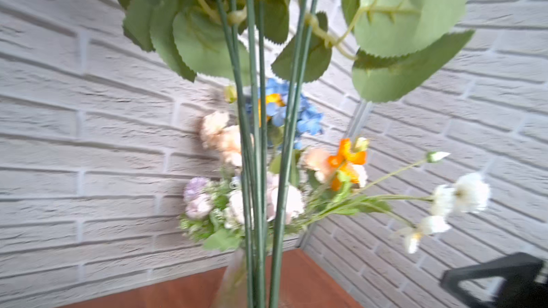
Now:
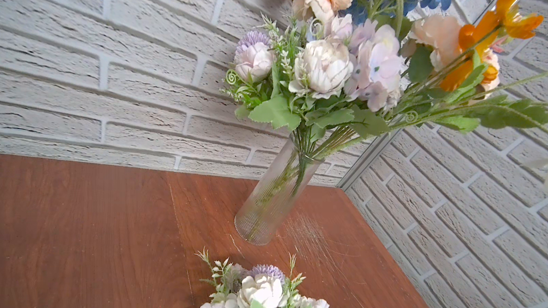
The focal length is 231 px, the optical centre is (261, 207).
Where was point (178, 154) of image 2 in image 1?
[149, 268]
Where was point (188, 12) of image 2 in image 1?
[144, 172]
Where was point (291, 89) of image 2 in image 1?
[227, 225]
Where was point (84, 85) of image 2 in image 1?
[63, 244]
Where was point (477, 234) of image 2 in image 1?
[409, 264]
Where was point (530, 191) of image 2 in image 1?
hidden
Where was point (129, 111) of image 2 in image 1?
[102, 250]
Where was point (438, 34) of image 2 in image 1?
[316, 162]
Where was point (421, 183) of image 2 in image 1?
[358, 231]
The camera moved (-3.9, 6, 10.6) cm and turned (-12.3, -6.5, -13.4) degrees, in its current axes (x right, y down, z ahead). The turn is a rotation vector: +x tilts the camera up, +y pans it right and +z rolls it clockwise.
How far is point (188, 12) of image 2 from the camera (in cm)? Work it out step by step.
In image 1: (144, 172)
Lens distortion: small, but non-square pixels can throw off triangulation
Estimated depth ≈ 33.4 cm
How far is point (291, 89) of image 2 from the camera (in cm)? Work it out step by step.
In image 1: (227, 225)
Lens distortion: small, but non-square pixels can throw off triangulation
Estimated depth ≈ 24.3 cm
